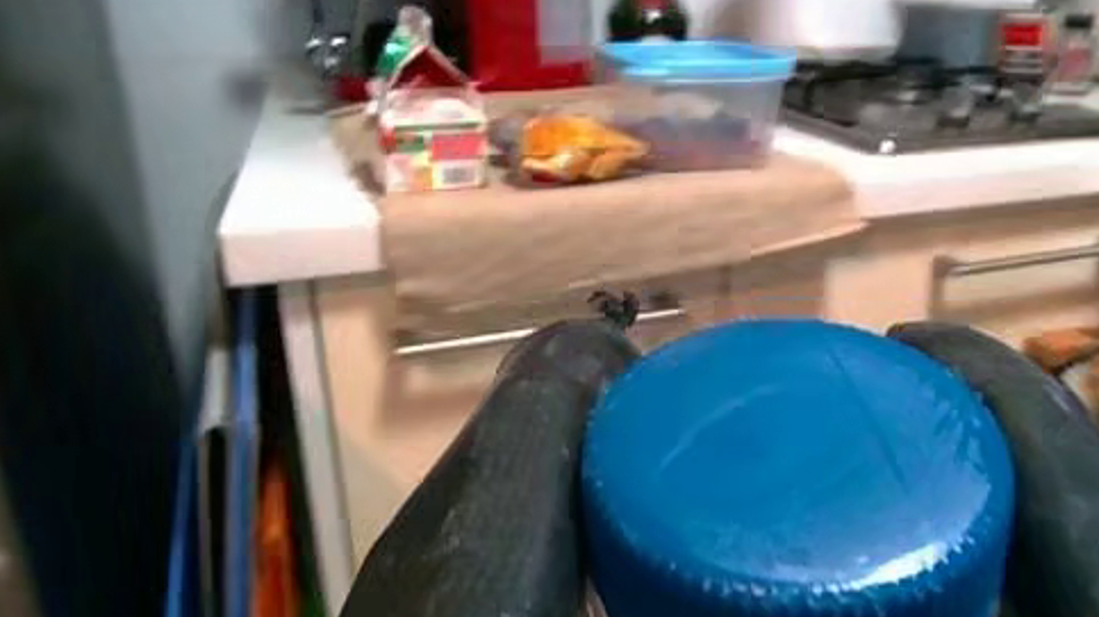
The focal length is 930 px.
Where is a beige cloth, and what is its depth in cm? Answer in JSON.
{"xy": [499, 242], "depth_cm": 58.0}
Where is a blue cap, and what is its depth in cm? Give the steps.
Position in the image: (797, 481)
Opposite edges: (588, 527), (1009, 527)
Size in pixels = 1009 - 588 = 421 px
True size ≈ 2.9 cm
Distance from the camera = focal length · true size / size in pixels = 930 · 2.9 / 421 = 6.4 cm
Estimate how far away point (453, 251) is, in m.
0.570
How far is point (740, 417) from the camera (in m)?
0.071
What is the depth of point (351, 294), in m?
0.573
